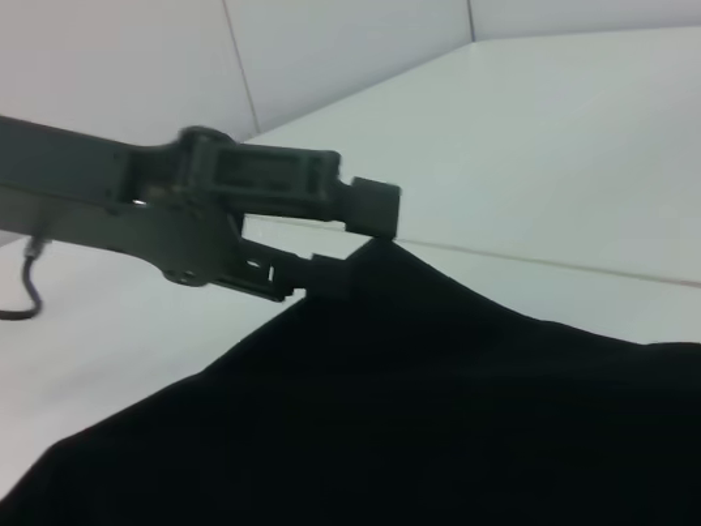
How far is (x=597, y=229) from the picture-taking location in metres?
0.479

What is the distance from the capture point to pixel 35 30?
74.5 cm

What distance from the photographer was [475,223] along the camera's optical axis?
20.91 inches

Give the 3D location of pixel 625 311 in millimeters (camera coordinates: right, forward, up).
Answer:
(134, 382, -24)

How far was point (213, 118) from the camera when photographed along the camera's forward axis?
0.888 m

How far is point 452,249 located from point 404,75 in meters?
0.601

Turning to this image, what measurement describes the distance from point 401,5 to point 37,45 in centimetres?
48.4

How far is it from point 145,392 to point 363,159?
376mm

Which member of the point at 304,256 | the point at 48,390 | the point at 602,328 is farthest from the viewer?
the point at 304,256

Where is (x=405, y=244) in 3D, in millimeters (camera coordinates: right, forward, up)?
(36, 525, 12)

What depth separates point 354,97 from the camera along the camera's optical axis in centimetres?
98.9

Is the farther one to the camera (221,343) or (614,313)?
(221,343)

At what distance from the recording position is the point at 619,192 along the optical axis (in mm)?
524

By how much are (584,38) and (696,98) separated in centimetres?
35.8

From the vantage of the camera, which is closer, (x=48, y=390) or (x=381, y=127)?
(x=48, y=390)

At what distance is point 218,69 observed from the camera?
881mm

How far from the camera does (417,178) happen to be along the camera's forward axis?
0.649 meters

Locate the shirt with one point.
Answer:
(405, 450)
